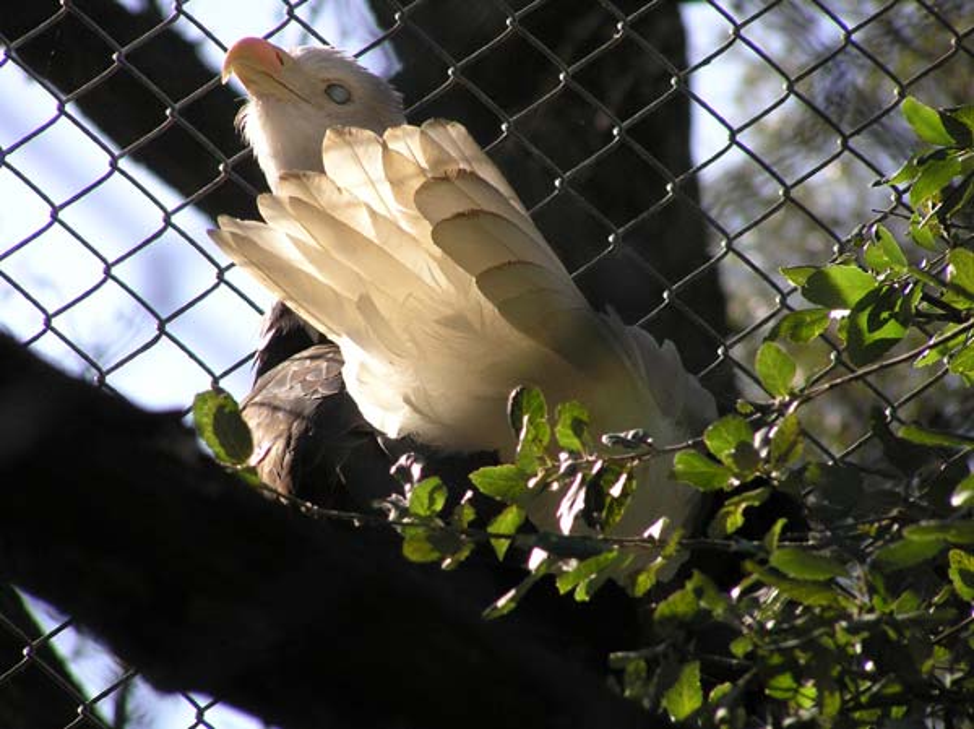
- The green leaf @ [797, 588] — depth?
- around 1.049 metres
- How long is the green leaf @ [797, 588], measured along its longest visible side?
- around 0.045 metres
